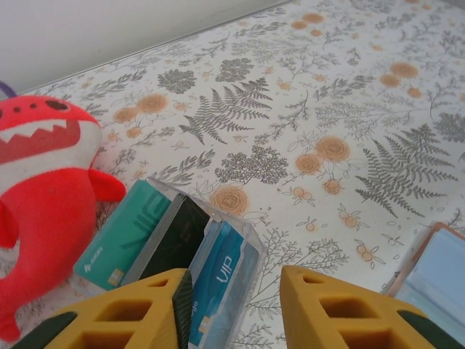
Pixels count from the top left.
Question: Of the gripper's right or left sides in the wrist camera view, which one has the teal credit card at (113,250)? Return JSON.
Answer: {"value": "left"}

Question: Which of the gripper's sides, left or right, faces the red shark plush at (51,188) from the wrist camera's view? Return JSON.
Answer: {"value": "left"}

Question: Facing the lens head-on, would the red shark plush at (51,188) be off to your left or right? Return JSON.
Answer: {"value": "right"}

Question: If y counts upward from the bottom of the image, does max(y of the teal credit card at (113,250), y of the red shark plush at (51,188)) equal the y of the teal credit card at (113,250)? Return JSON.
Answer: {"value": "no"}

